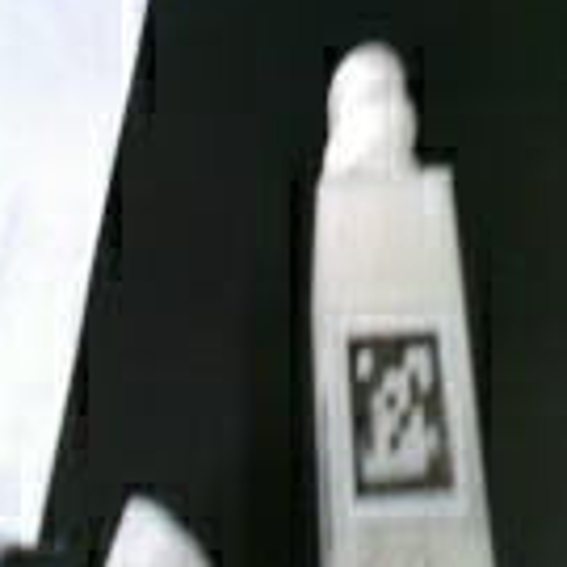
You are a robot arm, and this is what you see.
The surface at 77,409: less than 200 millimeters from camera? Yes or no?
yes
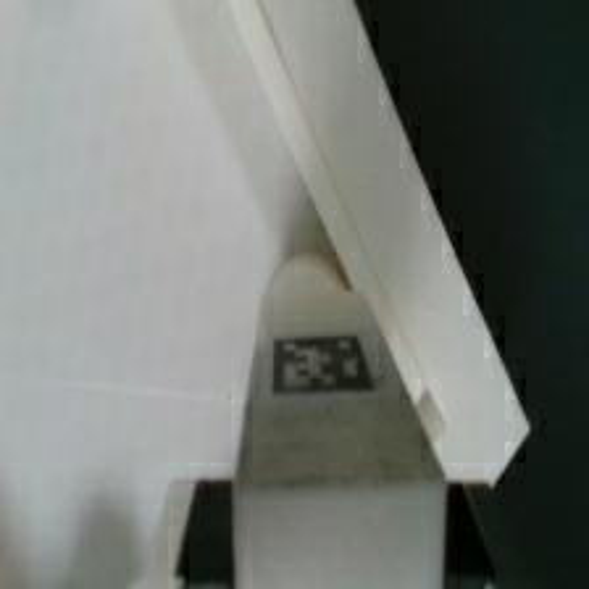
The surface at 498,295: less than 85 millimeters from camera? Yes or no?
no
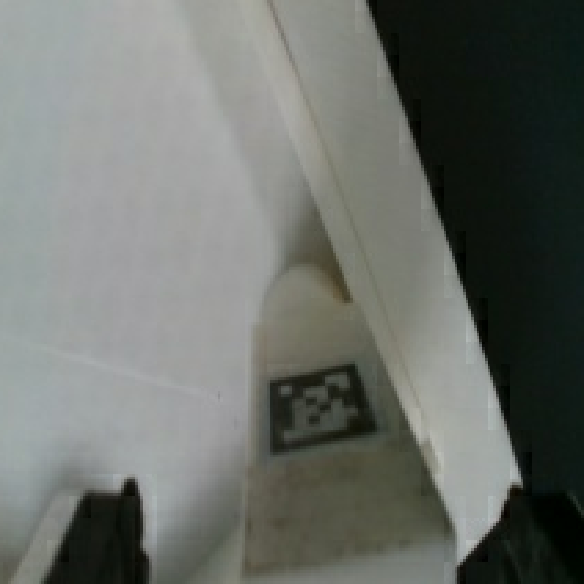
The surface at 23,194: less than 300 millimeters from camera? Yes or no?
yes
